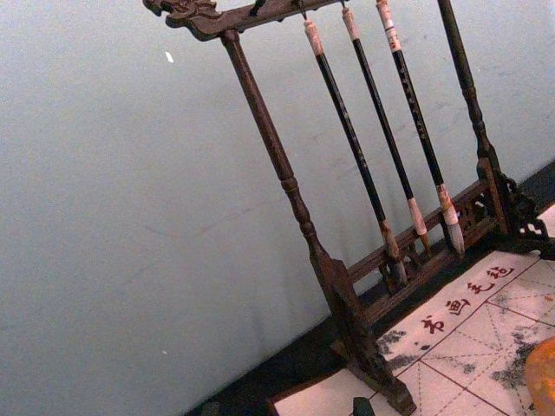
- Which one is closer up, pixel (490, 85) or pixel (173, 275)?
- pixel (173, 275)
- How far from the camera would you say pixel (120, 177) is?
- 32.7 centimeters
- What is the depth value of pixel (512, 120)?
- 48.5 centimeters
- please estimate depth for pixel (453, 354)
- 27.1 centimeters
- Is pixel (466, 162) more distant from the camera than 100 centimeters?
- no
